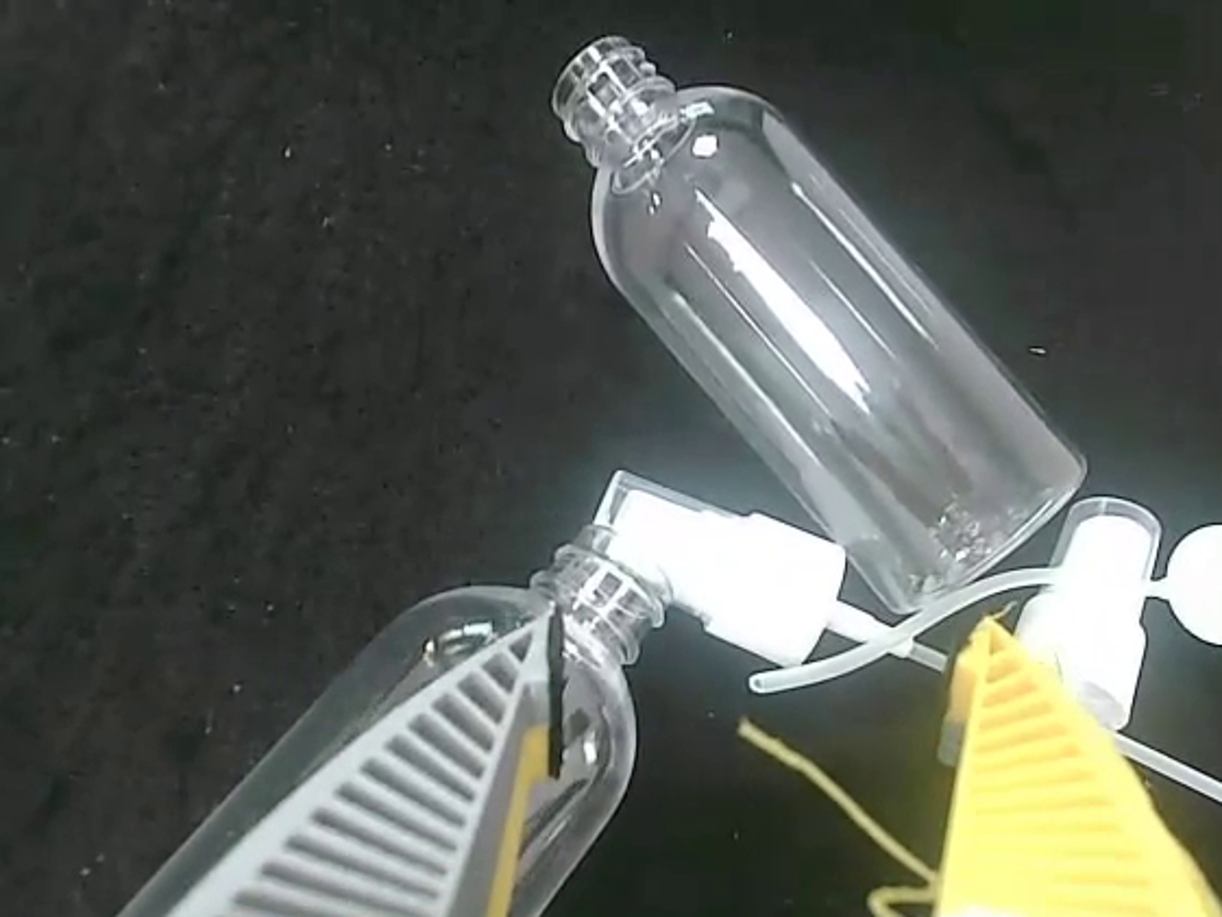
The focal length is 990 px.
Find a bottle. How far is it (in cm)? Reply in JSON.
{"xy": [831, 353], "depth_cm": 17.1}
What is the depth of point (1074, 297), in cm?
22.9
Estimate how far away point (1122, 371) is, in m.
0.226
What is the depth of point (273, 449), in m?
0.176
